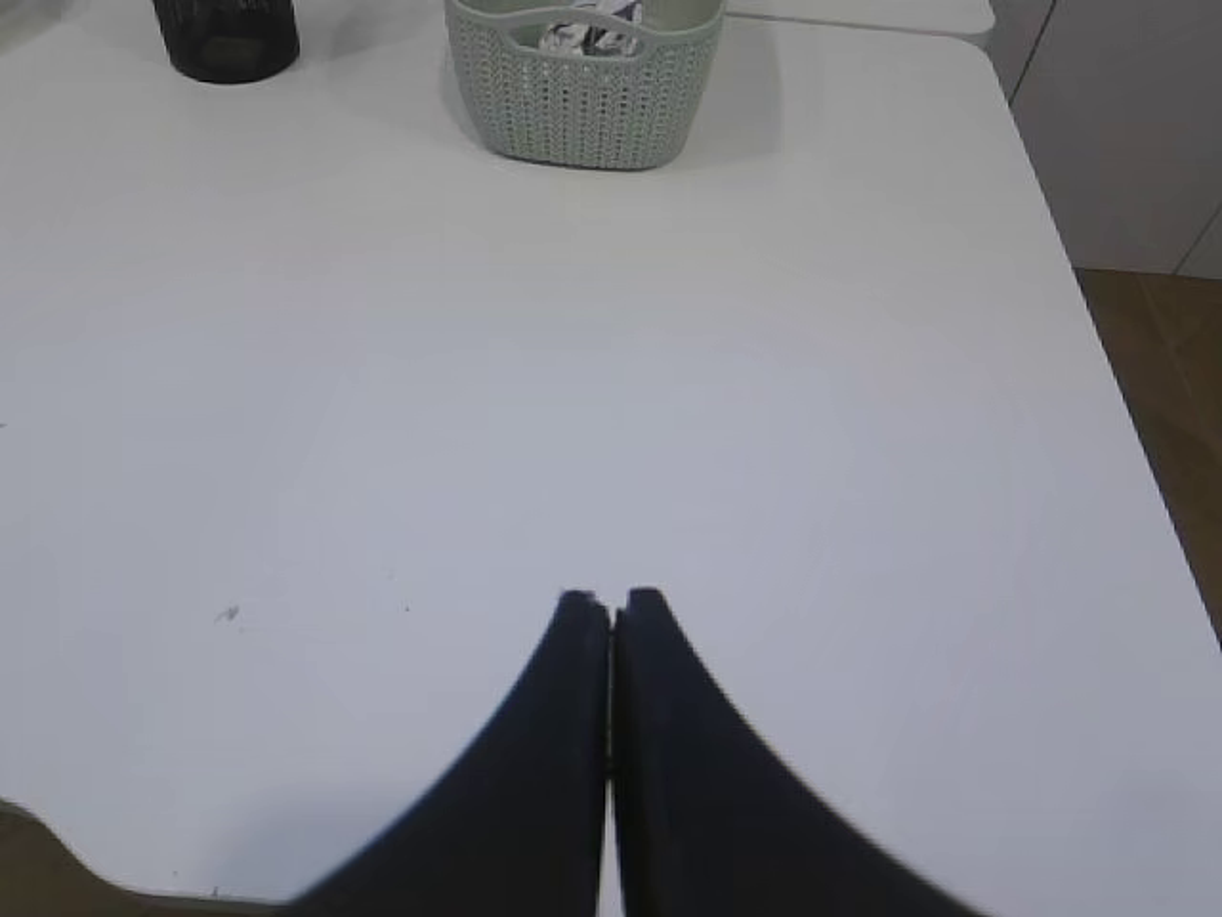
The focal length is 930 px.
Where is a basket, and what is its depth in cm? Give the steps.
Position in the image: (583, 86)
Endpoints: (459, 85), (705, 85)
Size in the image = 705 − 459 = 246 px
Physical size ≈ 13.7 cm
Distance = focal length × physical size / size in the image = 930 × 13.7 / 246 = 51.8 cm
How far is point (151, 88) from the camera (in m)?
0.568
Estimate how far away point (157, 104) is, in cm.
55.9
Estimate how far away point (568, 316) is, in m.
0.470
